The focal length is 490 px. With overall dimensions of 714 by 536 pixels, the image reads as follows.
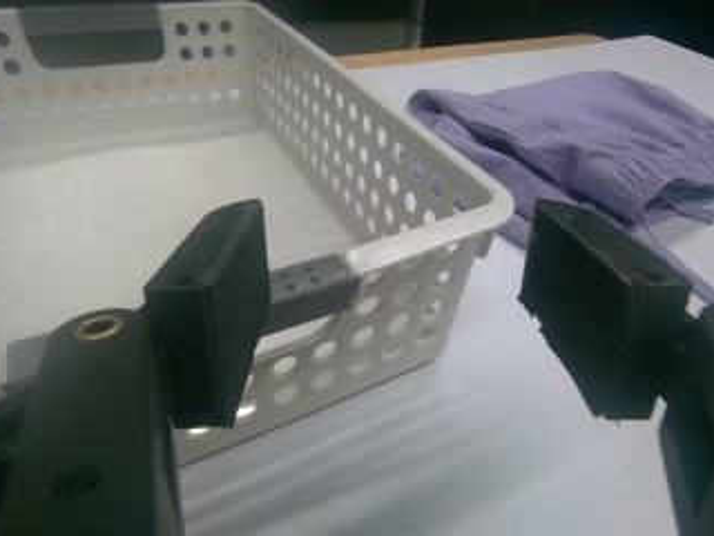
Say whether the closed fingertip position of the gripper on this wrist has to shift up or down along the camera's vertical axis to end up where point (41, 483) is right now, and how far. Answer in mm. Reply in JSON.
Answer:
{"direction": "down", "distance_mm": 27}

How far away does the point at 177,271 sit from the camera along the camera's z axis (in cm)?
8.0

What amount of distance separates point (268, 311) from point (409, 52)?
580 millimetres

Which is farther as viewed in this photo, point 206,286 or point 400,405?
point 400,405

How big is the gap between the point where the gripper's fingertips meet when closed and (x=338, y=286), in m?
0.024

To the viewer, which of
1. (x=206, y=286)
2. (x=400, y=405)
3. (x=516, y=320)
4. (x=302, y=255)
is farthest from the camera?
(x=302, y=255)

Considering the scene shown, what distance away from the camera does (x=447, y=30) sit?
177.1 centimetres

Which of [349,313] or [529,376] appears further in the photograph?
[529,376]

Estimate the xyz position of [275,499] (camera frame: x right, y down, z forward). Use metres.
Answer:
(-0.027, 0.078, 0.165)

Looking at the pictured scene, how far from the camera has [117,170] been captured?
1.038 ft

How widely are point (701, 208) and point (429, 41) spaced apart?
1.702m

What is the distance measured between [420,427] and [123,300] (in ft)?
0.492

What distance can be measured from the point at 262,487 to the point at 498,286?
0.150 meters

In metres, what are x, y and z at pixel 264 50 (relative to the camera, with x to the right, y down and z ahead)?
(-0.063, -0.148, 0.331)

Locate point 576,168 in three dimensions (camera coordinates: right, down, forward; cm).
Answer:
(14.0, -6.3, 30.3)

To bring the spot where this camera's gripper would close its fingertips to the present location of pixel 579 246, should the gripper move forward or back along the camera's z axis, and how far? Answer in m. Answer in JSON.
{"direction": "back", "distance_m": 0.019}

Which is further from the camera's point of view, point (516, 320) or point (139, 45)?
point (139, 45)

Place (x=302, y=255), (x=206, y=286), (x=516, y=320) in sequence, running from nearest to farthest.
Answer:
(x=206, y=286)
(x=516, y=320)
(x=302, y=255)

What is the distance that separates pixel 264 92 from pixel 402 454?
0.893 feet

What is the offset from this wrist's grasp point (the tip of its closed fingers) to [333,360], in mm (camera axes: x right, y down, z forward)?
(-16, 37, 64)

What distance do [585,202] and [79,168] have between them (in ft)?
1.089

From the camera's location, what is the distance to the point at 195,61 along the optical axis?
0.344 metres

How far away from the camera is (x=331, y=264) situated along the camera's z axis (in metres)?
0.128

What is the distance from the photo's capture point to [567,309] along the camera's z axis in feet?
0.306

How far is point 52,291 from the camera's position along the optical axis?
9.22 inches

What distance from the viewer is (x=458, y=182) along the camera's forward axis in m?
0.174

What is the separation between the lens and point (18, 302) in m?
0.228
